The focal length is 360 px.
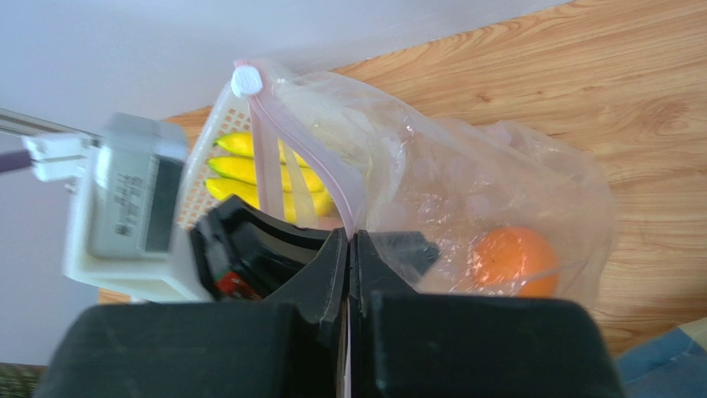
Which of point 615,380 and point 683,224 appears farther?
point 683,224

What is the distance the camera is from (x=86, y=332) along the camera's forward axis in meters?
0.033

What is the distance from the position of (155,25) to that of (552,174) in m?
0.464

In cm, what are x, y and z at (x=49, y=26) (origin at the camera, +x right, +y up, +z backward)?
(-34.8, 19.7, -40.1)

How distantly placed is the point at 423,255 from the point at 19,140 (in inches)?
29.55

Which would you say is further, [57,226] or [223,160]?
[57,226]

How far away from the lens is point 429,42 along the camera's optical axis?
448 millimetres

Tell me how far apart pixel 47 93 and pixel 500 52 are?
2.155 ft

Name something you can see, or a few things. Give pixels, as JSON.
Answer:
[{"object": "round orange toy fruit", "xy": [511, 259]}, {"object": "clear crinkly zip-top bag", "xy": [464, 165]}]

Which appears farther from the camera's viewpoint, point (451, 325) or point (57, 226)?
point (57, 226)

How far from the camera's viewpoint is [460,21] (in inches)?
16.25

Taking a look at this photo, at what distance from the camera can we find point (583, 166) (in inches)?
14.05

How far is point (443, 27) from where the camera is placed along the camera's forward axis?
42.3 cm

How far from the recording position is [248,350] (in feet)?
0.103

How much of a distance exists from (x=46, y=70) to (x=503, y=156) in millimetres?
610

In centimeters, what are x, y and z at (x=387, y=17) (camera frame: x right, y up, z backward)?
(3.8, 20.5, -40.3)

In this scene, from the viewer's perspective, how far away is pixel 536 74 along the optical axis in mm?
390

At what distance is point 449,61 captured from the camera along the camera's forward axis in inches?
17.09
